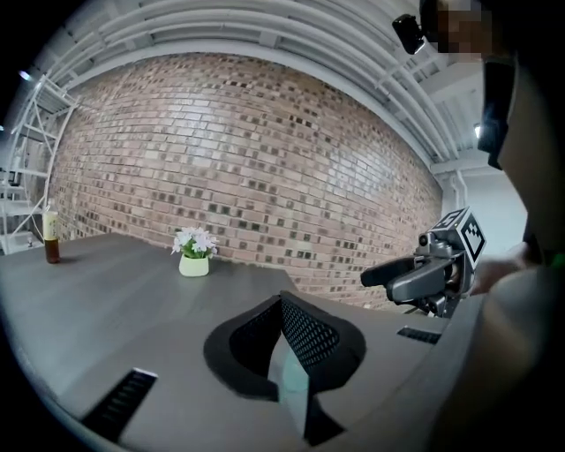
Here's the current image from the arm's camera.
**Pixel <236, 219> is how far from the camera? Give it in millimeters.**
730

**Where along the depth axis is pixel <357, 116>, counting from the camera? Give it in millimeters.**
903

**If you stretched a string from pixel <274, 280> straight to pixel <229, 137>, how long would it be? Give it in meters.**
0.848

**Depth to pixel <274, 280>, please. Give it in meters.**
0.649

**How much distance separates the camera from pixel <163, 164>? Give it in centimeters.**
58.8

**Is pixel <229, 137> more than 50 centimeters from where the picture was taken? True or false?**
True.

